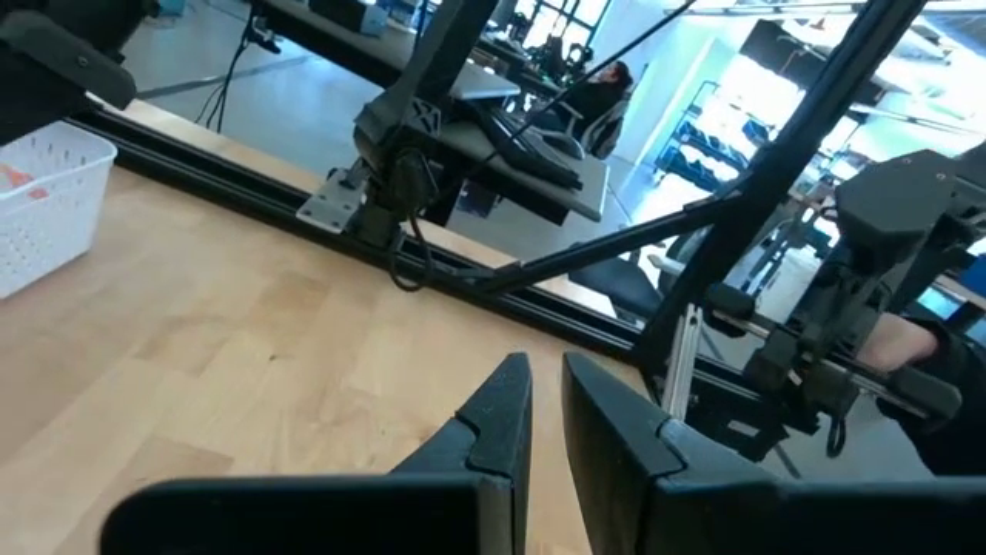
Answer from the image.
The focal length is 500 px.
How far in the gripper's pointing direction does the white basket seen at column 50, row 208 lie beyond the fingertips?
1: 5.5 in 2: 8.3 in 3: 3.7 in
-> 2
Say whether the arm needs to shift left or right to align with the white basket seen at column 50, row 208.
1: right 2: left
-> 2
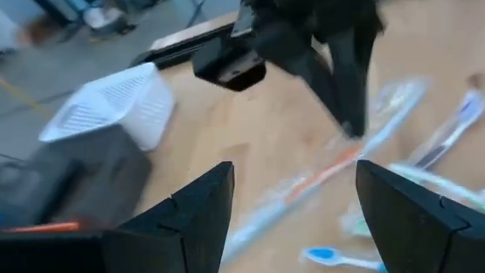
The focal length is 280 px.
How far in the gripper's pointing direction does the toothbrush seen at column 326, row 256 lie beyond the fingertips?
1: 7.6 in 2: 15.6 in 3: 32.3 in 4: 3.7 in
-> 4
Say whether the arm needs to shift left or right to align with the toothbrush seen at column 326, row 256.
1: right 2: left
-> 1
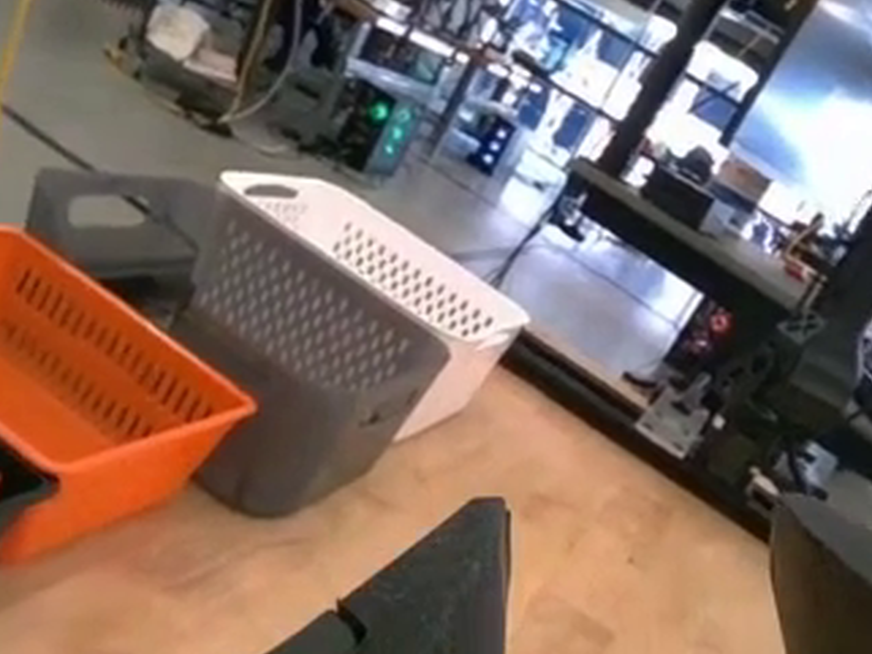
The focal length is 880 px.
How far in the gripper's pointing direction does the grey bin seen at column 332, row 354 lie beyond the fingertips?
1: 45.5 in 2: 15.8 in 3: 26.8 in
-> 2
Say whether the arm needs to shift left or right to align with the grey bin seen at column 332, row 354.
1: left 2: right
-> 1
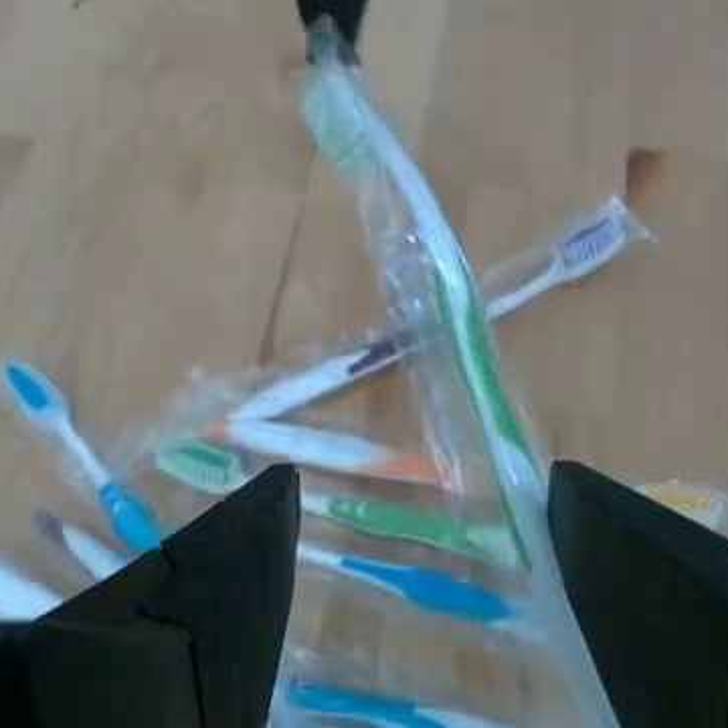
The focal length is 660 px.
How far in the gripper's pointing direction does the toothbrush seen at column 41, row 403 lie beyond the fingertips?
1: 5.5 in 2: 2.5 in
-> 1
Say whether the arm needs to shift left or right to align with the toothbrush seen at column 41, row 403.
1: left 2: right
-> 1
